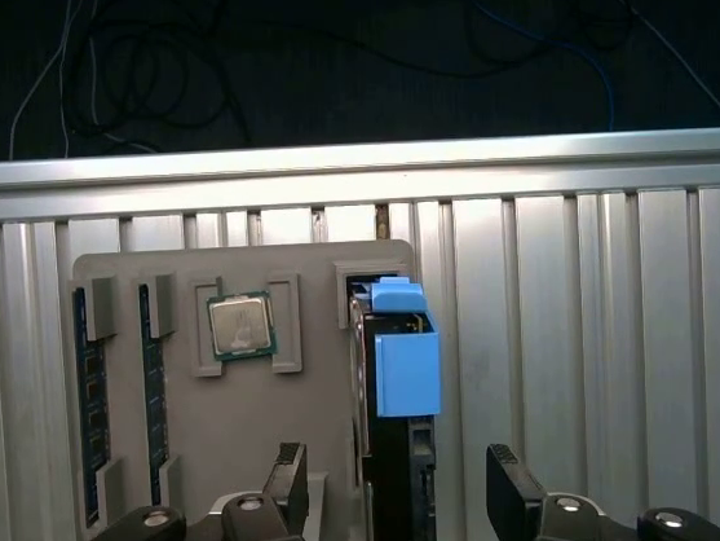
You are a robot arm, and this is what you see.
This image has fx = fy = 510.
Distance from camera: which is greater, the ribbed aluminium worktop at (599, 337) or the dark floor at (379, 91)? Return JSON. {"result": "dark floor"}
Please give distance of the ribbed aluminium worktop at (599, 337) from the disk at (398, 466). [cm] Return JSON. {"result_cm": 21.3}
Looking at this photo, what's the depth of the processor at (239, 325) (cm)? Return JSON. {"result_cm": 29.9}
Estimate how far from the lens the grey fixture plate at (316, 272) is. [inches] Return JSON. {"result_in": 12.2}
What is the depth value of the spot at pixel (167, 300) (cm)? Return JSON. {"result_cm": 29.9}
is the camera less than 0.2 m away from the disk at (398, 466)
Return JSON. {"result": true}
